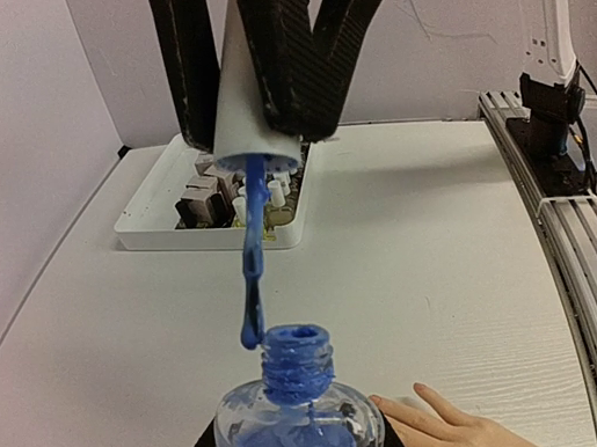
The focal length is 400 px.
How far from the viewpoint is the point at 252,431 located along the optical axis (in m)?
0.063

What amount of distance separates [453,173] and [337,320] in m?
0.290

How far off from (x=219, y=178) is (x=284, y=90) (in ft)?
1.474

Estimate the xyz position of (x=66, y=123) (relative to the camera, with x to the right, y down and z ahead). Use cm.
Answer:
(-43.0, -18.7, 63.1)

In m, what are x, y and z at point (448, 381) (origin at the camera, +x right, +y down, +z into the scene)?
(0.134, 0.142, 0.318)

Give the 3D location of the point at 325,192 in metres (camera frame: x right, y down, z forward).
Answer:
(0.037, -0.043, 0.550)

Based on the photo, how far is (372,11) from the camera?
0.082 meters

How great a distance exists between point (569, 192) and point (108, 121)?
844 mm

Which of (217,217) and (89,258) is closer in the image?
(217,217)

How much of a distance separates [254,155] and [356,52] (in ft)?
0.113

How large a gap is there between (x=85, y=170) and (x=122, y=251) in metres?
0.260

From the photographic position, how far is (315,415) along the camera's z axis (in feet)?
0.202

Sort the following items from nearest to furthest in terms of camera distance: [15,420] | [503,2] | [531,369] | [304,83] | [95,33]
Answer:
[304,83]
[531,369]
[15,420]
[503,2]
[95,33]

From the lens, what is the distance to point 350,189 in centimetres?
54.5

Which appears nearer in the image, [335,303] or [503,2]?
[335,303]

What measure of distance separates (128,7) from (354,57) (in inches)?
28.28

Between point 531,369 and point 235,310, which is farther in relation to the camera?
point 235,310

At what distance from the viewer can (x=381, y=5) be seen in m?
0.574

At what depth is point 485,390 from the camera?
302 mm

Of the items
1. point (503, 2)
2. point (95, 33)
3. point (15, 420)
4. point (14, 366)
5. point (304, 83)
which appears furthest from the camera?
point (95, 33)

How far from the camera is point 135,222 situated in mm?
559

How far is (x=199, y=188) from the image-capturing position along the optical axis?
0.486 m

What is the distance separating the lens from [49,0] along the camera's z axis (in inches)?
21.54
